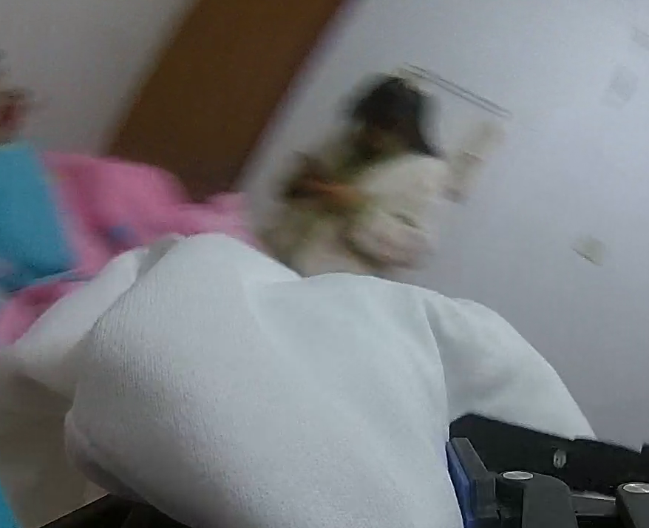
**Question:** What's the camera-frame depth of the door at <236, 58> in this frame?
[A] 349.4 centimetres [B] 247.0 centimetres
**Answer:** B

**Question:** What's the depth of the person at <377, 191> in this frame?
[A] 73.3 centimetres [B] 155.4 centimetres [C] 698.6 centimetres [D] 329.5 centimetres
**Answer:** B

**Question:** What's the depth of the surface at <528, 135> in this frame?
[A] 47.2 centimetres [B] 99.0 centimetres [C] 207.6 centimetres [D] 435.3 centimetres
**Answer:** C

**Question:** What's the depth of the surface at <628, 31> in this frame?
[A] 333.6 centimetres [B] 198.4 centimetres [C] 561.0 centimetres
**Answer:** B

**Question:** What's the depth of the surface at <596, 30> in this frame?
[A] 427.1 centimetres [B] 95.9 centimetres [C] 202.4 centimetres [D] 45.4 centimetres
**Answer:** C

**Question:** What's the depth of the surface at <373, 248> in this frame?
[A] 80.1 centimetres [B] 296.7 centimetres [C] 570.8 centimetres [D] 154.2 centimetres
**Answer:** D

